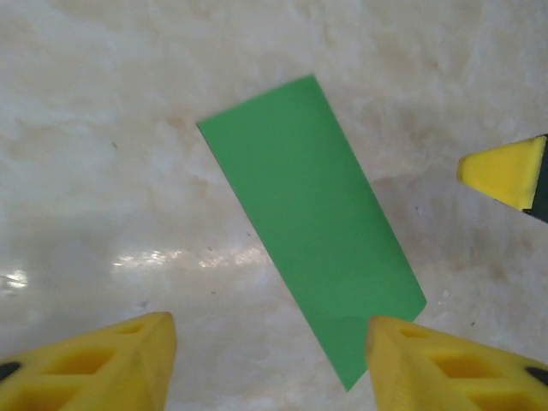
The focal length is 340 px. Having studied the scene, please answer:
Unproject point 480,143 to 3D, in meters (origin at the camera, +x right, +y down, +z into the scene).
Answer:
(0.220, -0.067, 0.346)

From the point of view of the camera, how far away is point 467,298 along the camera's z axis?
0.30 m

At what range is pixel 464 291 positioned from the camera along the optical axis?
0.971ft

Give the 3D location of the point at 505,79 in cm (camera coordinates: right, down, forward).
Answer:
(28.1, -15.3, 39.4)

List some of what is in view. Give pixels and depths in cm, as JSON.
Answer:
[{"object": "paper", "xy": [312, 214], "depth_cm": 22.8}]

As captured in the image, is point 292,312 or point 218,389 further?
point 292,312

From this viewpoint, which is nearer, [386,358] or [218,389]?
[386,358]

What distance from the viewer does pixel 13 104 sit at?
0.15 metres

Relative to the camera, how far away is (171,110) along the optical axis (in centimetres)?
19.1

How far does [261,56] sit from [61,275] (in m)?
0.18

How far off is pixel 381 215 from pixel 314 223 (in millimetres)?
65

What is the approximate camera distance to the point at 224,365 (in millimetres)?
184

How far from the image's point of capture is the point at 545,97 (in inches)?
17.42

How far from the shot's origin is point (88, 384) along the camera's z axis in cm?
5.8

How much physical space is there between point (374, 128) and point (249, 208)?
0.13 m

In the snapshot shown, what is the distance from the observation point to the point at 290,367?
0.20 metres

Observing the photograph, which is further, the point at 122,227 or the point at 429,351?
the point at 122,227

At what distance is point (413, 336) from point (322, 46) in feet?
0.77
